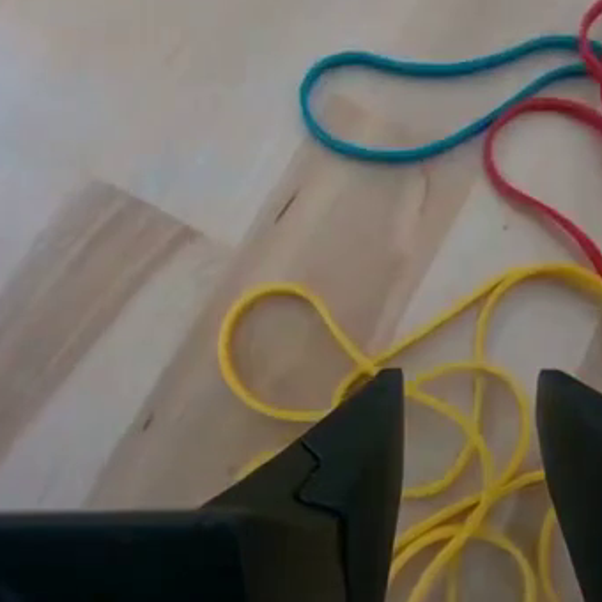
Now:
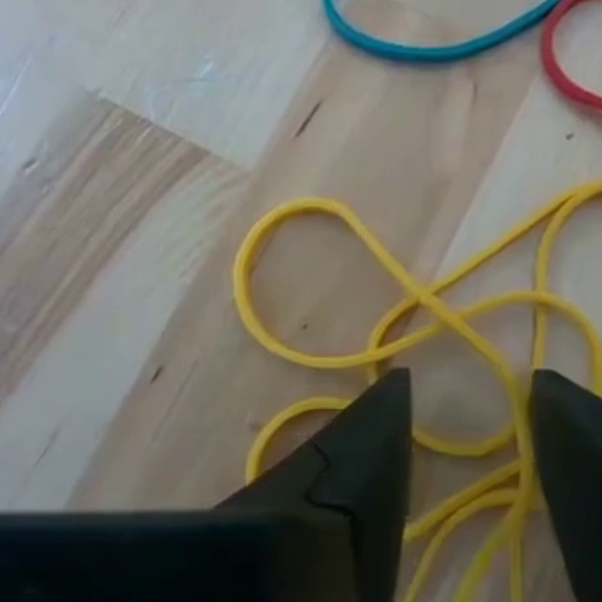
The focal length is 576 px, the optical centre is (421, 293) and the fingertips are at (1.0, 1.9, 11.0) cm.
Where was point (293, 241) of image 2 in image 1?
[265, 319]
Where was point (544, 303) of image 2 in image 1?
[482, 370]
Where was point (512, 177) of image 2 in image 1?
[456, 261]
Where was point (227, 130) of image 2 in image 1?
[217, 212]
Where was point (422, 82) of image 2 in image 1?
[382, 179]
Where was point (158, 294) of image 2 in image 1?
[152, 354]
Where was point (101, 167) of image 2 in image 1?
[107, 241]
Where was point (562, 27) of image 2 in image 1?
[501, 136]
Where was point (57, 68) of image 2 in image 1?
[72, 155]
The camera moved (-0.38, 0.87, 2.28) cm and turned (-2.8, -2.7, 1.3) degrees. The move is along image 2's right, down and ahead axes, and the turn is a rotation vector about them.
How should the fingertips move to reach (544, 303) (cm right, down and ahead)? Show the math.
Match in image 1: (482, 370)
Lens distortion: small
Without the rotation = (482, 370) rotated by (2.8, 2.7, -1.3) degrees = (511, 340)
Parallax in y = 340 - 303 = 37 px
Pixels from centre = 340 - 293 = 47 px
Depth = (focal length · move down - pixels from centre · move ahead) / parallax = (576 · 0.87 - 47 · 2.28) / 37 = (501.12 - 107.16) / 37 = 393.96 / 37 = 10.6 cm
Right of the camera = (x - centre x) · depth / focal length = (544 - 421) · 10.6 / 576 = 2.3 cm
Down from the camera = (y - centre y) · depth / focal length = (303 - 293) · 10.6 / 576 = 0.2 cm
Offset = (right, down, depth) - fingertips = (2.3, 0.2, 10.6) - (1.0, 1.9, 11.0) = (1.3, -1.7, -0.4) cm
Between the fingers? maybe
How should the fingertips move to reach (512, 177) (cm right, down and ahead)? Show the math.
Match in image 1: (456, 261)
Lens distortion: small
Without the rotation = (456, 261) rotated by (2.8, 2.7, -1.3) degrees = (482, 231)
Parallax in y = 231 - 177 = 54 px
Pixels from centre = 231 - 293 = -62 px
Depth = (focal length · move down - pixels from centre · move ahead) / parallax = (576 · 0.87 - (-62) · 2.28) / 54 = (501.12 - (-141.36)) / 54 = 642.48 / 54 = 11.9 cm
Right of the camera = (x - centre x) · depth / focal length = (512 - 421) · 11.9 / 576 = 1.9 cm
Down from the camera = (y - centre y) · depth / focal length = (177 - 293) · 11.9 / 576 = -2.4 cm
Offset = (right, down, depth) - fingertips = (1.9, -2.4, 11.9) - (1.0, 1.9, 11.0) = (0.9, -4.3, 0.9) cm
Between the fingers? no
